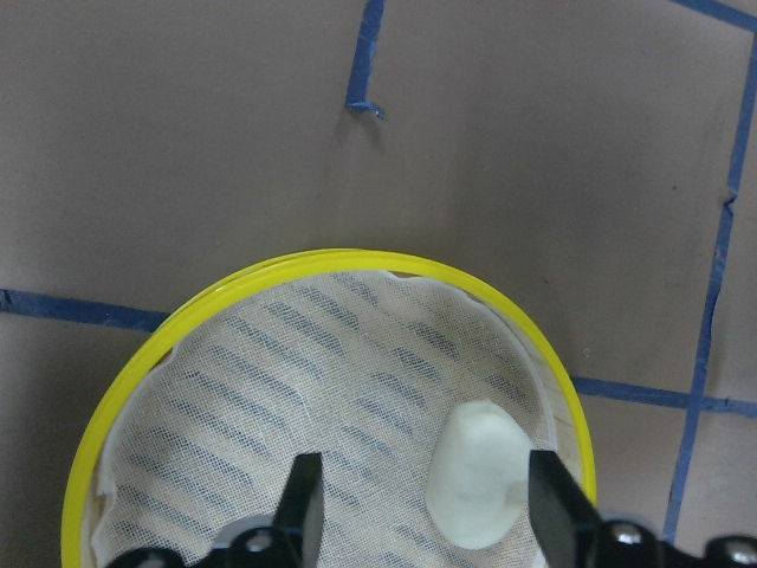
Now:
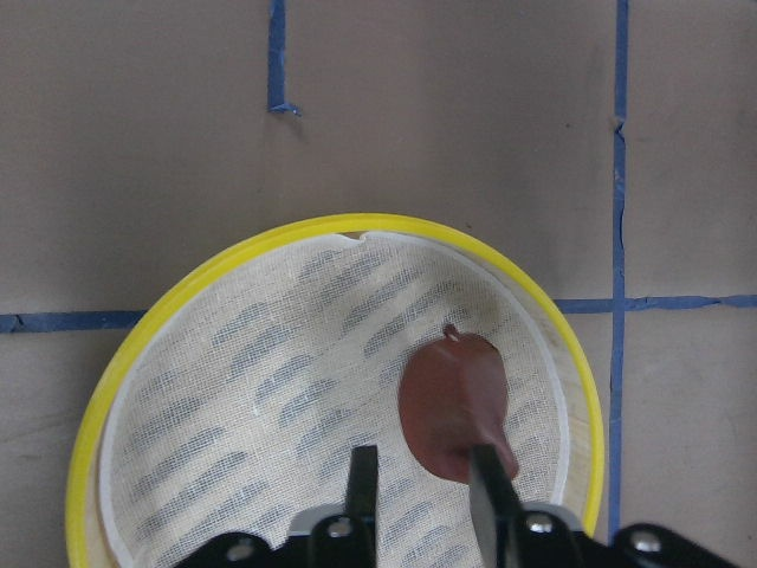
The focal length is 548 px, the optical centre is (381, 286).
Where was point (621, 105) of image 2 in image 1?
[736, 176]
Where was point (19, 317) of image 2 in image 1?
[7, 293]
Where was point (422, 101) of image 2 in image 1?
[520, 129]
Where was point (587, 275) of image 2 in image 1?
[666, 361]
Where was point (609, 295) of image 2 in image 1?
[687, 389]
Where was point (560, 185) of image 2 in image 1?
[654, 253]
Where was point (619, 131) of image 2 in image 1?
[728, 205]
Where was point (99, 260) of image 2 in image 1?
[116, 243]
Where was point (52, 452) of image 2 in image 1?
[12, 462]
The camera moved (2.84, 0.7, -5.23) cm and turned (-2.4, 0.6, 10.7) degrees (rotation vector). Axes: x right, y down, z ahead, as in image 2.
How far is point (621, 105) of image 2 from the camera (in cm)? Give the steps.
In image 1: (736, 176)
Lens distortion: small
Without the rotation = (736, 176) rotated by (2.4, -0.6, -10.7) degrees = (703, 89)
Disparity in x = 703 − 621 = 82 px
Pixels from centre = 703 − 381 = 322 px
Depth = (focal length × move right − pixels from centre × move ahead) / disparity = (548 × 2.84 − 322 × (-5.23)) / 82 = (1556.32 − (-1684.06)) / 82 = 3240.38 / 82 = 39.5 cm
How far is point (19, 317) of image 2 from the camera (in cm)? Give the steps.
In image 1: (7, 293)
Lens distortion: small
Without the rotation = (7, 293) rotated by (2.4, -0.6, -10.7) degrees = (5, 340)
Disparity in y = 340 − 317 = 23 px
Pixels from centre = 340 − 286 = 54 px
Depth = (focal length × move down − pixels from centre × move ahead) / disparity = (548 × 0.7 − 54 × (-5.23)) / 23 = (383.6 − (-282.42)) / 23 = 666.02 / 23 = 29.0 cm
